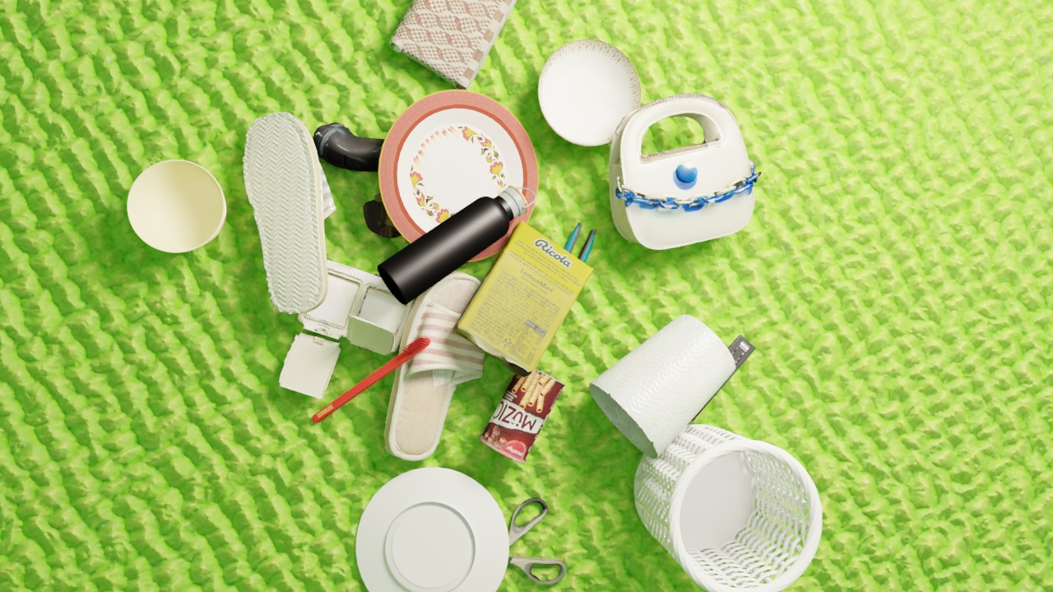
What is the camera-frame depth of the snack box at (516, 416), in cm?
102.1
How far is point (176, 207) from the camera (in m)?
0.948
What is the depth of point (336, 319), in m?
0.938
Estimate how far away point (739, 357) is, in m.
1.076
